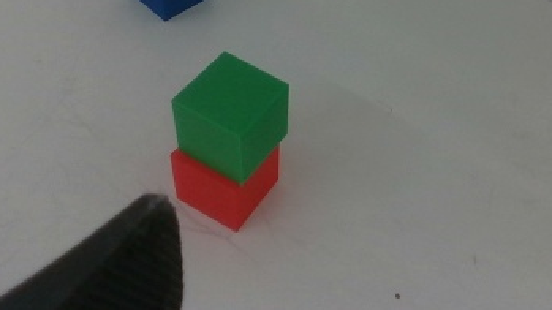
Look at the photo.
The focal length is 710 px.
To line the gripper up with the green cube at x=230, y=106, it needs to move 8.7 centimetres to the left.
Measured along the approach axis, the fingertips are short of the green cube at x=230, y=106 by 28.9 centimetres.
